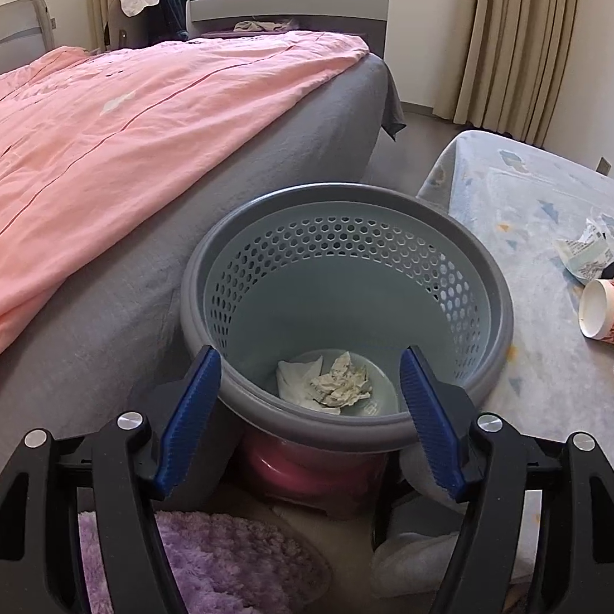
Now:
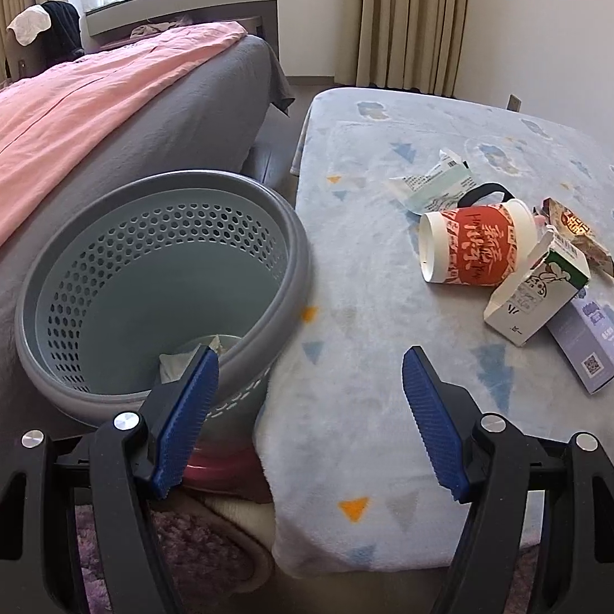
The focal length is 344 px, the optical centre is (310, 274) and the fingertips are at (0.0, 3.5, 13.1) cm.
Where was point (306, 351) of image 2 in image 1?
[511, 385]
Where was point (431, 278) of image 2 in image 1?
[595, 334]
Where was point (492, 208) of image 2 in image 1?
out of view
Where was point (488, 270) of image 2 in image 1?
out of view
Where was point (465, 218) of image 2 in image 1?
out of view
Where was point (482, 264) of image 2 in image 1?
out of view
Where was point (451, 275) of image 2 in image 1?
[609, 335]
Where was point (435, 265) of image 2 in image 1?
[603, 325]
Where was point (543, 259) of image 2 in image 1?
out of view
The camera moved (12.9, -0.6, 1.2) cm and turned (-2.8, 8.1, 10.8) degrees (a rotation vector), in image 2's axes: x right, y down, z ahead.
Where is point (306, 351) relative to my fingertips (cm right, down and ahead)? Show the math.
Same point in image 1: (511, 385)
Lens distortion: too large to triangulate
Depth by eye ≈ 21.9 cm
Right of the camera = (x - centre x) * depth / focal length = (306 - 310) * 21.9 / 344 = -0.3 cm
Down from the camera = (y - centre y) * depth / focal length = (351 - 274) * 21.9 / 344 = 4.9 cm
From the fingertips = (right, down, depth) - fingertips = (-0.3, 4.9, 21.9) - (0.0, 3.5, 13.1) = (-0.3, 1.4, 8.8) cm
Between the fingers? no
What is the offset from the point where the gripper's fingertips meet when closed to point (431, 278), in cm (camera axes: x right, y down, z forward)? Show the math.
Same point in image 1: (595, 334)
Lens distortion: too large to triangulate
Depth by eye ≈ 24.0 cm
Right of the camera ≈ 8.9 cm
Down from the camera ≈ 0.2 cm
From the fingertips = (right, down, depth) - fingertips = (8.9, 0.2, 24.0) - (0.0, 3.5, 13.1) = (8.9, -3.3, 10.9) cm
Between the fingers? no
